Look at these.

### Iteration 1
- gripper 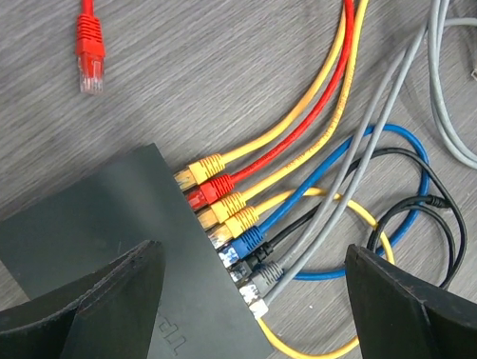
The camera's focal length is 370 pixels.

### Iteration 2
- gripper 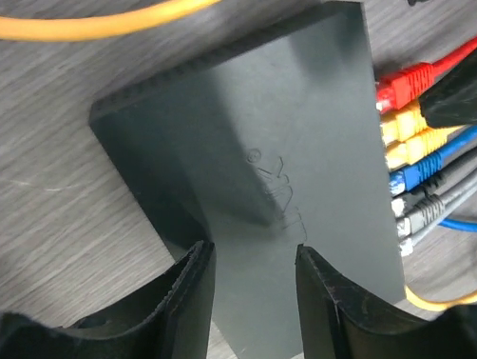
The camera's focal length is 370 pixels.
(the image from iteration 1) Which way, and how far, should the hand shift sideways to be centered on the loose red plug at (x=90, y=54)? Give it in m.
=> 0.093 meters to the left
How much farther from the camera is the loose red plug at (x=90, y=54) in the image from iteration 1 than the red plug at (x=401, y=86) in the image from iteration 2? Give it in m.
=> 0.053 meters
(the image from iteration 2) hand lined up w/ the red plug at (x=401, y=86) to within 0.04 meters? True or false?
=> false
